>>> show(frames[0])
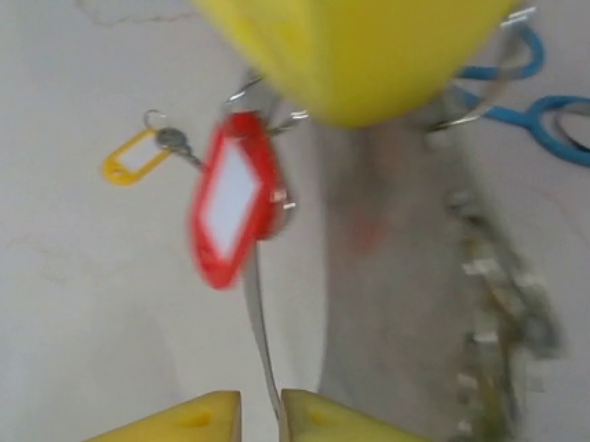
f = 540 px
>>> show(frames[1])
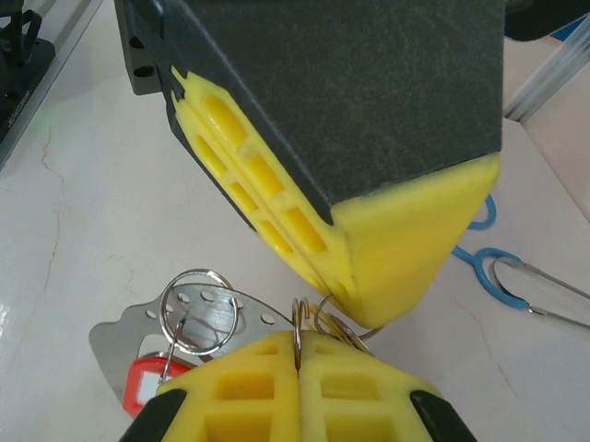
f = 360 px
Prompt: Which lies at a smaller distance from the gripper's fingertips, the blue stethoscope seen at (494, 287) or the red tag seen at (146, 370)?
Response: red tag

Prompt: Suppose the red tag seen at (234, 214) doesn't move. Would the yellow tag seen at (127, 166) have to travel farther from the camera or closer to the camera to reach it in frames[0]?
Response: closer

